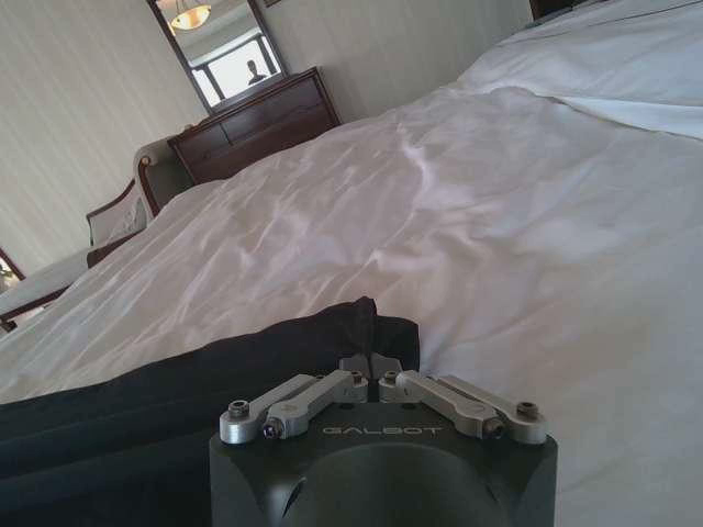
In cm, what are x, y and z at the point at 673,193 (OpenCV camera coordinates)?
(24.8, -5.6, 32.3)

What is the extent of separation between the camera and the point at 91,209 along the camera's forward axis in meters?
3.66

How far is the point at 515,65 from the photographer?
2.810 feet

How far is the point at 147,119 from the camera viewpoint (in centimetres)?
336.2

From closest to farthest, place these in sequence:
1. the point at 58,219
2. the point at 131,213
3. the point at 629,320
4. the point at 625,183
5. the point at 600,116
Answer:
1. the point at 629,320
2. the point at 625,183
3. the point at 600,116
4. the point at 131,213
5. the point at 58,219

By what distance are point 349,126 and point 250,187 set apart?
1.582 ft

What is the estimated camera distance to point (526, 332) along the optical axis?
27.7 cm

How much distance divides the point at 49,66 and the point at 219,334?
379.0cm

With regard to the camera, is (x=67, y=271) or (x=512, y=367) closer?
(x=512, y=367)

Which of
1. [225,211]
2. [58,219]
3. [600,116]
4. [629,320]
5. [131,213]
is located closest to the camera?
[629,320]

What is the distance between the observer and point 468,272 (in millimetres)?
361

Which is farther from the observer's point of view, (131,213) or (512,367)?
(131,213)

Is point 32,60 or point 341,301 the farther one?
point 32,60

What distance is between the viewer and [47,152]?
3461mm

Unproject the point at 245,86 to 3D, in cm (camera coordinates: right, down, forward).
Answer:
(-76.2, -137.3, 323.9)

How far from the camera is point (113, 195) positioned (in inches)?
142.18

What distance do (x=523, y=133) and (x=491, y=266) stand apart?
0.31 metres

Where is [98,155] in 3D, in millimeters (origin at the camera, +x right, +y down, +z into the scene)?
(-2017, -915, 3477)

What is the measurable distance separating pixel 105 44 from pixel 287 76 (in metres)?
1.35

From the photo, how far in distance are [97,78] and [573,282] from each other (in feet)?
12.69

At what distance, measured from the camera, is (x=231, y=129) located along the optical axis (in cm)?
295.1

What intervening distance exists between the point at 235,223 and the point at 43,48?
343.0 centimetres

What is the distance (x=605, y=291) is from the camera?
27.3 cm
